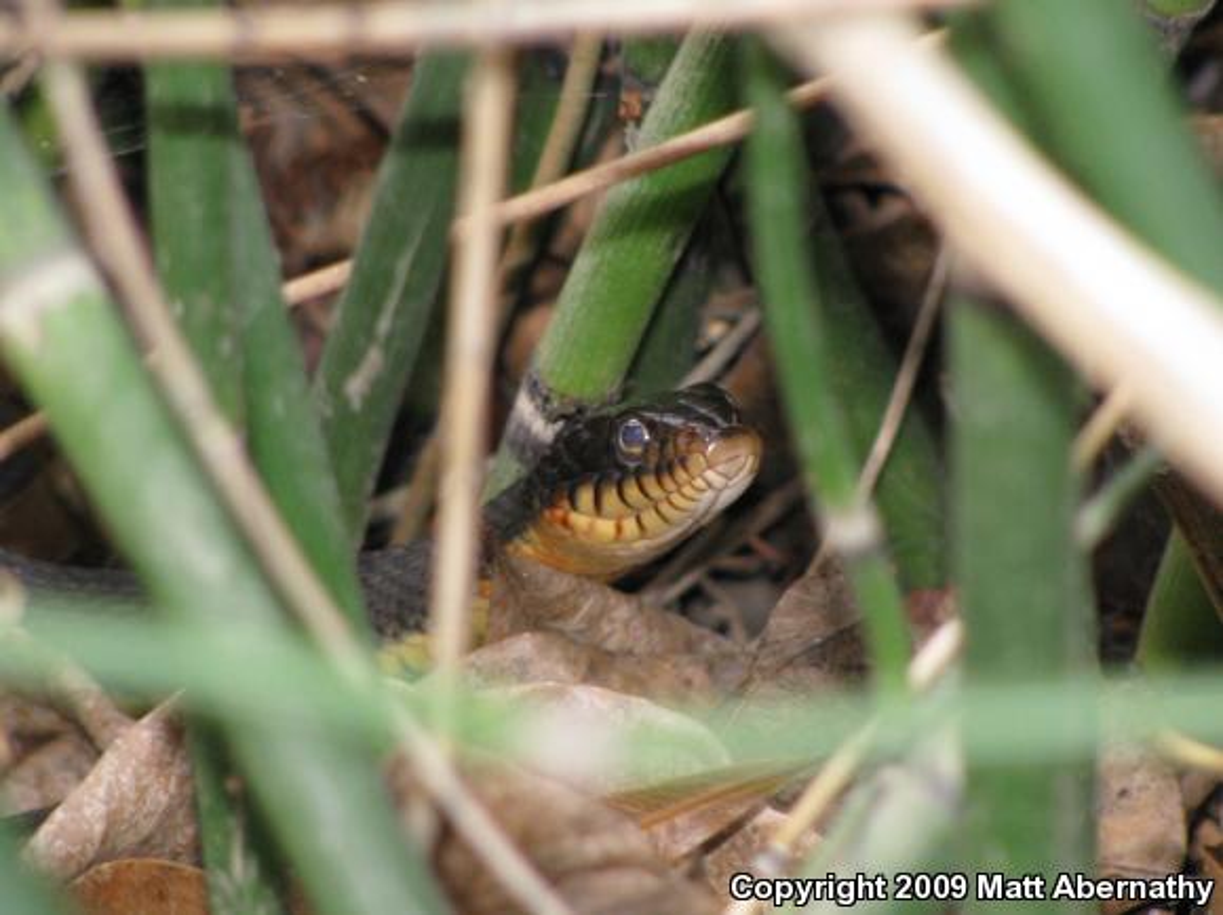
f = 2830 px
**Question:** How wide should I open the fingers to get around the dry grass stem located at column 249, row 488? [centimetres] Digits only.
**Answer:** 0.4

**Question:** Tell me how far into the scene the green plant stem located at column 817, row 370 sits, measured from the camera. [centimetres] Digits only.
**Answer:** 31.6

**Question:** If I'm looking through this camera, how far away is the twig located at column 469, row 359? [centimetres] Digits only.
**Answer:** 33.0

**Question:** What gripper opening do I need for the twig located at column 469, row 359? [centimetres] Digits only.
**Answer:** 0.4

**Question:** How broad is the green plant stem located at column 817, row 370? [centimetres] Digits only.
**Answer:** 0.6

